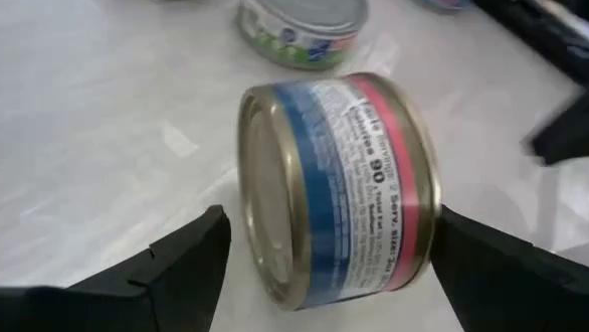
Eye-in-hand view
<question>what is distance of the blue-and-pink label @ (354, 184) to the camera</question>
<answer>Somewhere near 8.4 centimeters.</answer>
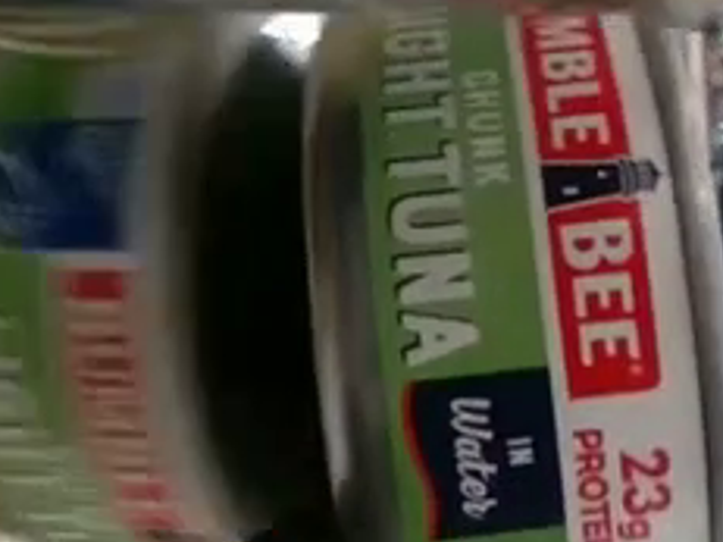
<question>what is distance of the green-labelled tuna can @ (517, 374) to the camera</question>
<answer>Somewhere near 8.4 centimeters.</answer>
